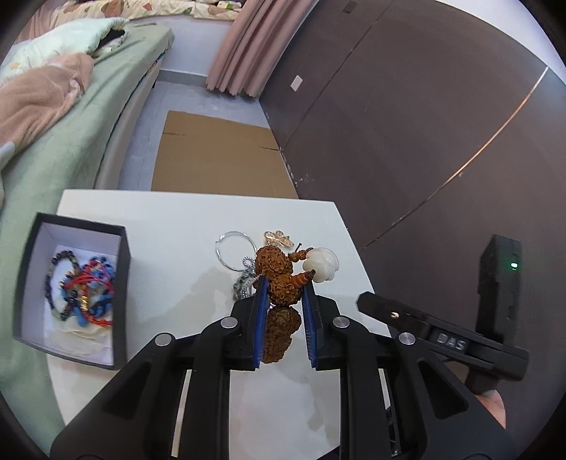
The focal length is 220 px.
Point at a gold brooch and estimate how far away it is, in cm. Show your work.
Location: (278, 238)
Opposite edges: (264, 235), (290, 240)
Apparent span = √((290 - 264)² + (240 - 235)²) = 26 px
True span ≈ 3.7 cm
Distance = focal length · true span / apparent span = 220 · 3.7 / 26 = 31.3 cm
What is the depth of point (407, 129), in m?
0.593
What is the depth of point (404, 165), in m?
0.617
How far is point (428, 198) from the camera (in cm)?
55.0
